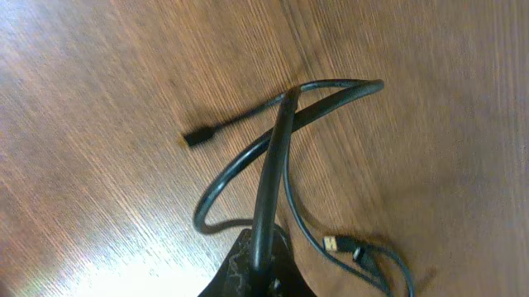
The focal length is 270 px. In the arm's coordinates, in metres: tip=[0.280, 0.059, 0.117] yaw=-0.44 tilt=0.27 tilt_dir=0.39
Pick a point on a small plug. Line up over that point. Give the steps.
Small plug: pixel (201, 135)
Going straight down, the gripper lands at: (234, 149)
Gap right in the image ≈ -0.026 m
Gap up in the image ≈ 0.012 m
Image right, in the arm's axes = (cos(yaw), sin(yaw)) = (cos(-0.44), sin(-0.44)) = (0.905, -0.426)
Image up, in the arm's axes = (-sin(yaw), cos(yaw)) = (0.426, 0.905)
Move = gap right * image right + gap up * image up = -0.026 * (0.905, -0.426) + 0.012 * (0.426, 0.905) = (-0.018, 0.022) m
New position = tip + move = (0.280, 0.059) + (-0.018, 0.022) = (0.262, 0.081) m
Length of the move = sqrt((-0.018)^2 + 0.022^2) = 0.028 m
Lined up already (within 0.02 m)? 0.028 >= 0.02, so no
